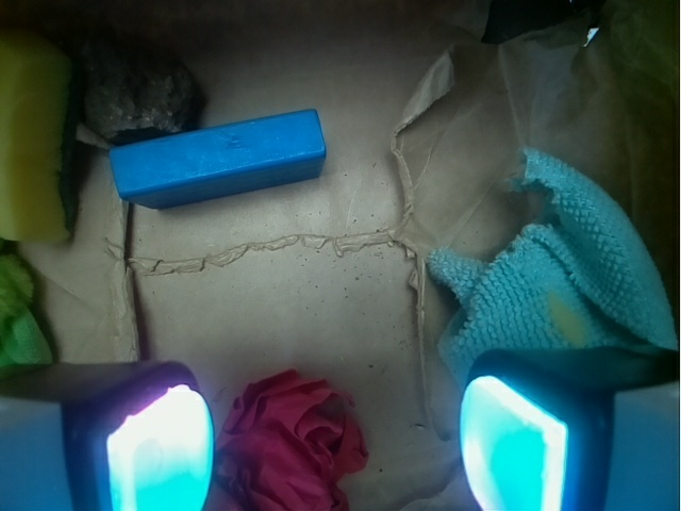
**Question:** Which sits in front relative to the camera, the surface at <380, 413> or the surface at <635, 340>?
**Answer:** The surface at <635, 340>

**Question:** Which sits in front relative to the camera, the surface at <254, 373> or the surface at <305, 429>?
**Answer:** The surface at <305, 429>

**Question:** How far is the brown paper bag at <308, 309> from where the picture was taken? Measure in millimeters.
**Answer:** 129 mm

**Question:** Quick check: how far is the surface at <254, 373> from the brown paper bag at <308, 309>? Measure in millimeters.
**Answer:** 30 mm

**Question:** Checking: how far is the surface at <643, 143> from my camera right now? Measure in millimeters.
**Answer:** 99 mm

